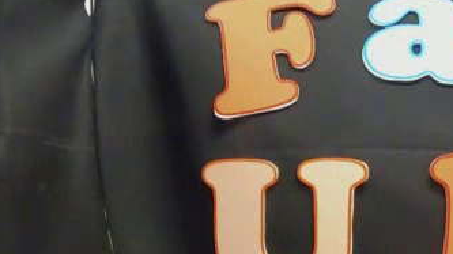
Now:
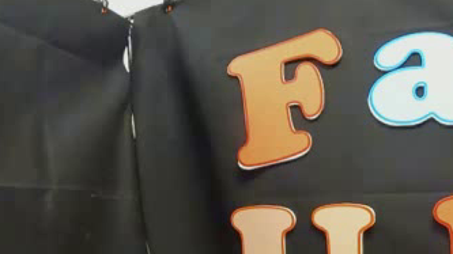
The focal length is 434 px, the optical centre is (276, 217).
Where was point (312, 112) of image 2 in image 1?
[300, 61]
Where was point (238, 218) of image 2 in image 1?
[211, 171]
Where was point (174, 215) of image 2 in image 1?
[135, 170]
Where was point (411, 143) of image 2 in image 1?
[405, 99]
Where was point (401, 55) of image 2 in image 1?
[397, 12]
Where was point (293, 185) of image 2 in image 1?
[274, 138]
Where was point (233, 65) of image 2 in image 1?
[213, 11]
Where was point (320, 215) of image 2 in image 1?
[307, 169]
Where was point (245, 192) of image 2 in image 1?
[218, 145]
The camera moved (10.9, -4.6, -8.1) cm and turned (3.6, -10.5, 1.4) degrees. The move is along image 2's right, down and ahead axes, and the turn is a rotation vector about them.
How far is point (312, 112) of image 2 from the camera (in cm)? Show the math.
Match in image 1: (300, 61)
Lens distortion: too large to triangulate
Depth ≈ 89.0 cm
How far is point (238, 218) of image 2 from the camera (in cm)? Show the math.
Match in image 1: (211, 171)
Lens distortion: too large to triangulate
Depth ≈ 96.3 cm
